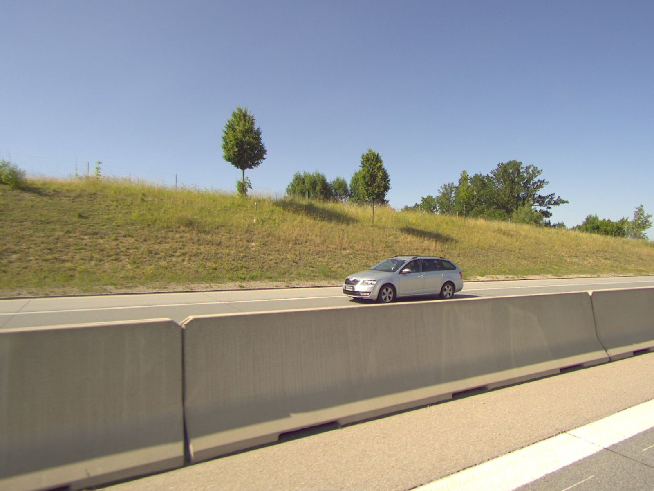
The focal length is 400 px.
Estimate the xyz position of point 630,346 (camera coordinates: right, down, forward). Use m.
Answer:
(4.82, 1.54, 6.32)

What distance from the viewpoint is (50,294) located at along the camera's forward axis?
44.6ft

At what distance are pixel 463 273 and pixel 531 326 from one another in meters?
9.17

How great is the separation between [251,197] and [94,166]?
9.87 metres

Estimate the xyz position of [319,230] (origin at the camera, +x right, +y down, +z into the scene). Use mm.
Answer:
(-484, -936, 26591)

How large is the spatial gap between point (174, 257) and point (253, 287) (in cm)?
494

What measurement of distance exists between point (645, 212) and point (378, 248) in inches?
1713

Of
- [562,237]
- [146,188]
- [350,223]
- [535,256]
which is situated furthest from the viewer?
[562,237]

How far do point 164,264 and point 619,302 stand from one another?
17.2 meters

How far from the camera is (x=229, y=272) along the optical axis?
18961 mm

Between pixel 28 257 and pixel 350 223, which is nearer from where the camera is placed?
pixel 28 257

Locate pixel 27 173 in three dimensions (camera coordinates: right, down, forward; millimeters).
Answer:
(-18396, -4222, 24996)

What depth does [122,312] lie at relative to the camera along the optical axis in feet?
32.2

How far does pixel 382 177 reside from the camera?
30.1 m

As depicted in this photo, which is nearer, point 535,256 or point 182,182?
point 182,182

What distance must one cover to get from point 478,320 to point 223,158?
26231 millimetres

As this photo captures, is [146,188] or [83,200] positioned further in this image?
[146,188]

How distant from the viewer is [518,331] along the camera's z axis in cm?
518

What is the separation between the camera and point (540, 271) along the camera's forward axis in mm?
29477

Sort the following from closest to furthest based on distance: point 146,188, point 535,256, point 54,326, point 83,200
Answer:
1. point 54,326
2. point 83,200
3. point 146,188
4. point 535,256

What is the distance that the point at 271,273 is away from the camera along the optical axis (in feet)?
64.9

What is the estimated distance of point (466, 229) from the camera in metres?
35.7

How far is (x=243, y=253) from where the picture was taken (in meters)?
21.3
